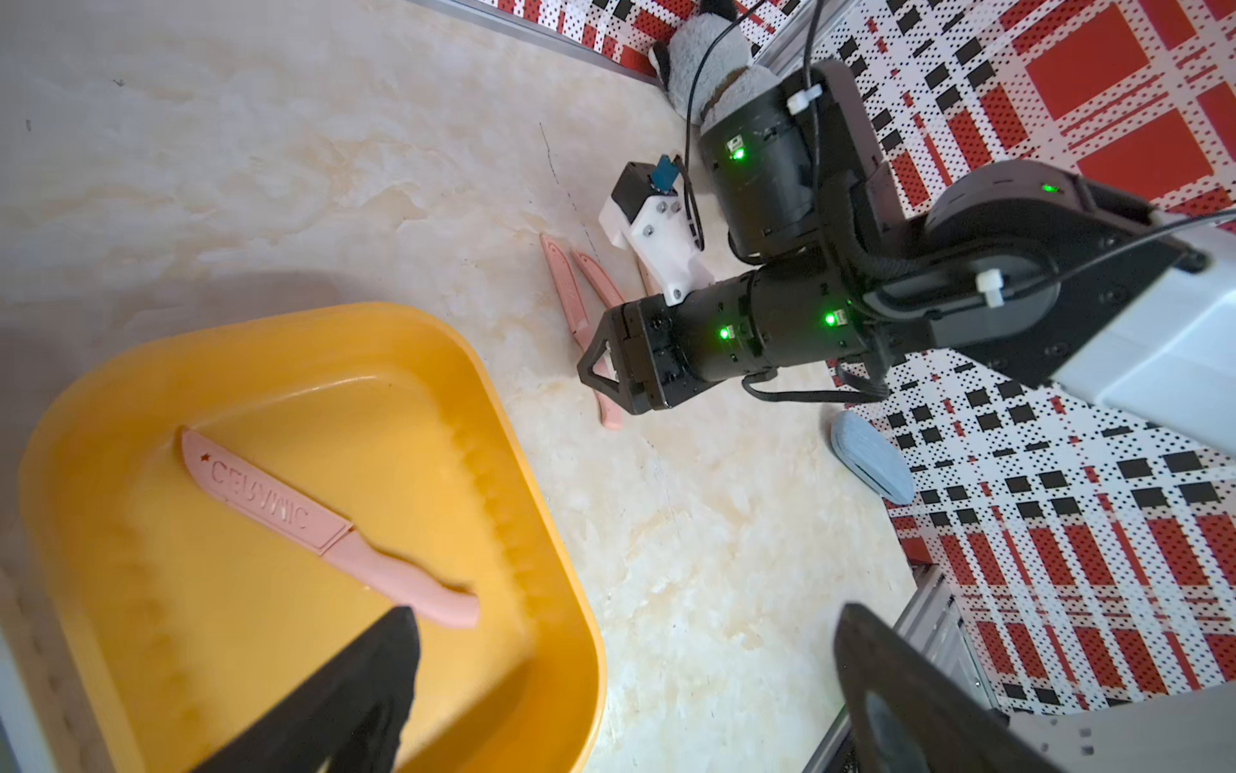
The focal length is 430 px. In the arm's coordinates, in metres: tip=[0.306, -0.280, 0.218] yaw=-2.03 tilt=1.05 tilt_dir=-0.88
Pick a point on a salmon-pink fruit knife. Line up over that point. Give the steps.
Salmon-pink fruit knife: at (320, 523)
Going straight down, the gripper lands at: (416, 615)
Offset right in the picture ≈ -0.056 m
Offset up in the picture ≈ 0.041 m
Picture right, in the arm's axes = (cos(yaw), sin(yaw)) = (cos(-2.03), sin(-2.03)) = (-0.443, -0.896)
Picture up, in the arm's axes = (-sin(yaw), cos(yaw)) = (0.896, -0.443)
Move = offset right × picture right + offset up × picture up = -0.056 × (-0.443, -0.896) + 0.041 × (0.896, -0.443) = (0.062, 0.032) m
Goal = tip + move = (0.306, -0.280) + (0.062, 0.032) = (0.368, -0.248) m
Distance to move = √(0.062² + 0.032²) = 0.070 m
Lined up before moving (within 0.02 m)? 0.070 ≥ 0.02, so no
